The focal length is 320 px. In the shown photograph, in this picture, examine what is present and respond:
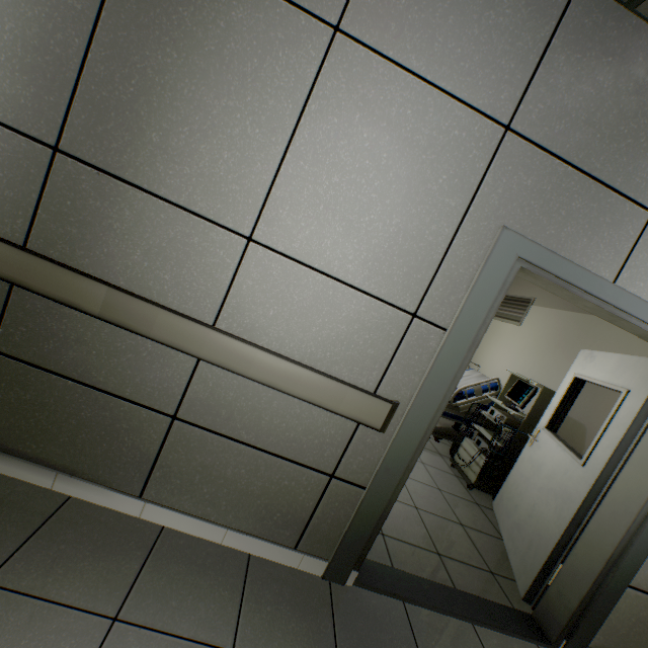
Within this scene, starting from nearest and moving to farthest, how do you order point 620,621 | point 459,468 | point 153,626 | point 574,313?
point 153,626
point 620,621
point 459,468
point 574,313

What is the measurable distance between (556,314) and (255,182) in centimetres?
497

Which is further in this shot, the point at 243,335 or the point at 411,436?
the point at 411,436

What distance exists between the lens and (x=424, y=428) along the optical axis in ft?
5.82

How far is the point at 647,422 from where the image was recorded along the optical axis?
218 centimetres

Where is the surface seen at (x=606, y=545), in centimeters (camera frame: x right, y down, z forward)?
(182, 142, 208)

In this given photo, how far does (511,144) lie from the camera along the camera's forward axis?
1583 millimetres

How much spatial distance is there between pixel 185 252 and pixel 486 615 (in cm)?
291

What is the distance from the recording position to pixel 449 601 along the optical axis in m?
2.10

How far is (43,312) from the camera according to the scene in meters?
1.56

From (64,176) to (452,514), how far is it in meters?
3.94

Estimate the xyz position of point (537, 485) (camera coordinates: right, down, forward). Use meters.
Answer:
(1.98, 1.50, 3.01)

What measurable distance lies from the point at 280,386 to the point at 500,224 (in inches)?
54.6

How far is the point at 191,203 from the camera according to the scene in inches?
59.9

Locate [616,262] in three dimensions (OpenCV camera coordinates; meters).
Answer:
(1.56, -0.33, 1.73)

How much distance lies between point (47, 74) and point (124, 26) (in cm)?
39

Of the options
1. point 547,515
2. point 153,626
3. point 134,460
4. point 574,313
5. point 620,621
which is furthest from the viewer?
point 574,313

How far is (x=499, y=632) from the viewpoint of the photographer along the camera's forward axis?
2.08 m

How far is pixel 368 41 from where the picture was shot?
4.79ft

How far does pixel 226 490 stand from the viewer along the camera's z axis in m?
1.79

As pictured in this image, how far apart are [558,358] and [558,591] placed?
9.95ft

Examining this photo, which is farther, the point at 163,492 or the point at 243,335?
the point at 163,492

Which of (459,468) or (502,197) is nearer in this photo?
(502,197)
